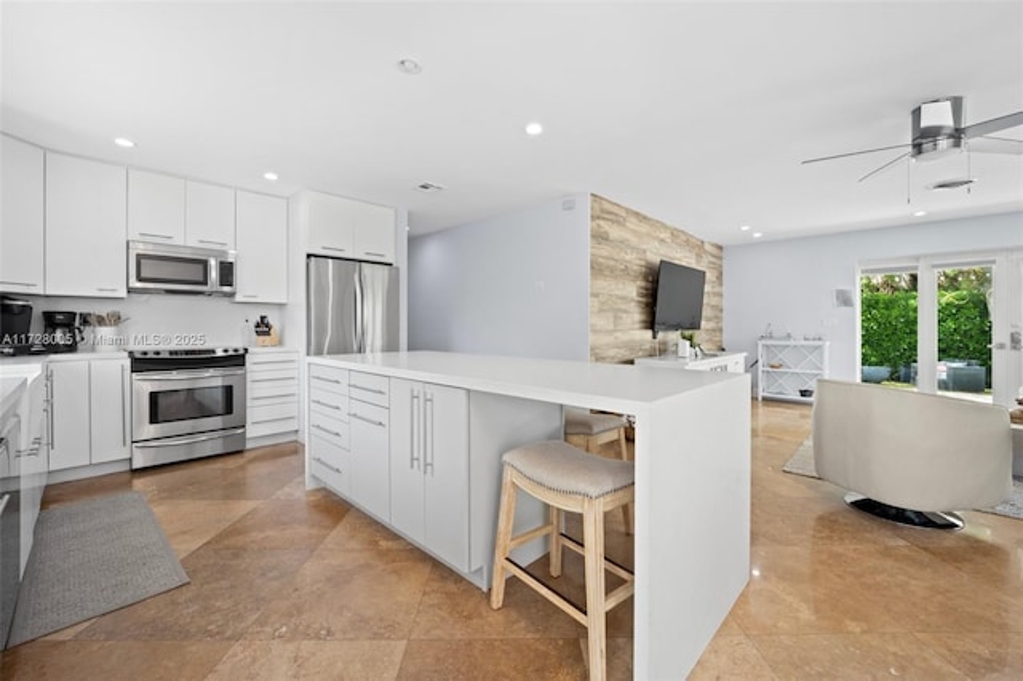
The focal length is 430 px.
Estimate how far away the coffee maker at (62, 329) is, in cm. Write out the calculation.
Edges: (63, 310), (63, 352)
True span ≈ 30.7 cm
Apparent span = 352 − 310 = 42 px
Distance from the camera = focal length × true span / apparent span = 430 × 30.7 / 42 = 314.3 cm
